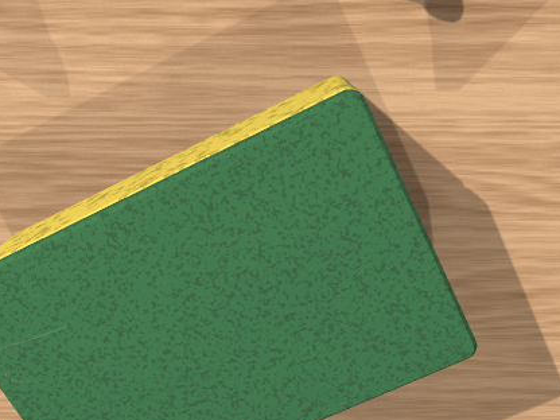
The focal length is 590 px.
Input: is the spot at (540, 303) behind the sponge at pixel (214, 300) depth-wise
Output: Yes
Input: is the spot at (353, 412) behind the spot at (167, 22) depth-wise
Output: Yes
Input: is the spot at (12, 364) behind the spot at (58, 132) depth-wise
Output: No
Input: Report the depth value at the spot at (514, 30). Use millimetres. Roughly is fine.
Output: About 159 millimetres
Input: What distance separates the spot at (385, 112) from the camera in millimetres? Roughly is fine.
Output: About 166 millimetres
